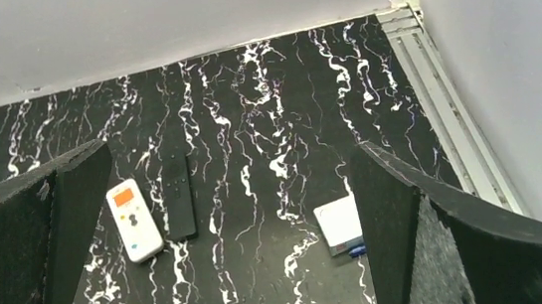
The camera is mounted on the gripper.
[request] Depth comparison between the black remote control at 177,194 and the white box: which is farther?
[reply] The black remote control lies farther out.
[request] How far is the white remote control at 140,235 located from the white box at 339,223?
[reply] Somewhere around 27.5 cm.
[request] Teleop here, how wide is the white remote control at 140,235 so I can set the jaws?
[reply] About 4.9 cm across.
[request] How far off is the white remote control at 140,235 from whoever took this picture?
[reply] That's 60.3 cm.
